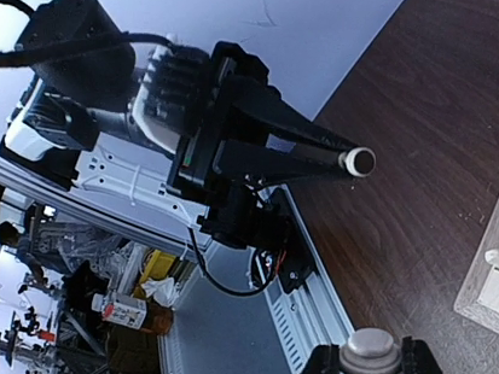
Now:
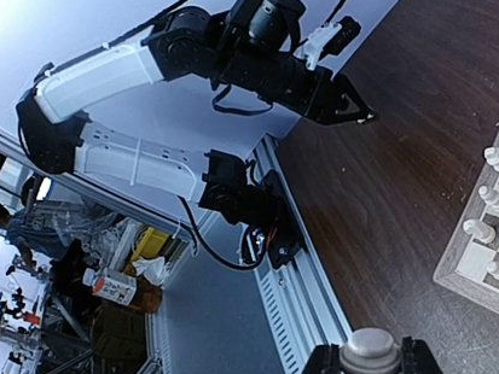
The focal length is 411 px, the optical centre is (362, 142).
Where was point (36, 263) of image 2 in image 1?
[48, 280]
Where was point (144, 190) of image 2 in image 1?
[146, 213]
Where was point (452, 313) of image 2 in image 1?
[474, 342]
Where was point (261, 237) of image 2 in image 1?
[270, 259]
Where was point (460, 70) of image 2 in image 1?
[472, 78]
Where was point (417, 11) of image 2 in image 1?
[421, 15]
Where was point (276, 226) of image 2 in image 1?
[285, 248]
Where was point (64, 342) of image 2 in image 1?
[80, 357]
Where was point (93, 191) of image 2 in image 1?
[94, 216]
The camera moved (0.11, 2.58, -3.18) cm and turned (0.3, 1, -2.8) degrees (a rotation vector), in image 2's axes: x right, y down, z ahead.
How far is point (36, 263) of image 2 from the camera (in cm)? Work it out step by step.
Match in image 1: (48, 280)
Lens distortion: too large to triangulate
Estimated depth ≈ 268.3 cm
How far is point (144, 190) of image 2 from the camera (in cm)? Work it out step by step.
Match in image 1: (146, 213)
Lens distortion: too large to triangulate
Estimated depth ≈ 76.9 cm
